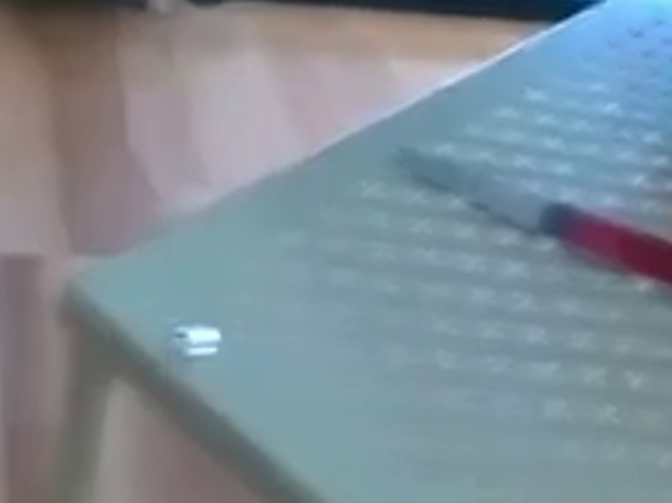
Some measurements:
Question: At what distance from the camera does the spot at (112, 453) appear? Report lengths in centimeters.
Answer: 39.4

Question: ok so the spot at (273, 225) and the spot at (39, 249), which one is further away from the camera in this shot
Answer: spot at (39, 249)

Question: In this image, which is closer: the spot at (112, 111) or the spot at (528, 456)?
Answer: spot at (528, 456)

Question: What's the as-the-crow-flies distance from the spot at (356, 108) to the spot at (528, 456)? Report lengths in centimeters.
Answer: 39.0

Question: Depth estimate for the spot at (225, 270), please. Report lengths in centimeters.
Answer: 25.3

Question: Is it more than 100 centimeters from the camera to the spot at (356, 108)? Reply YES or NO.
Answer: NO.

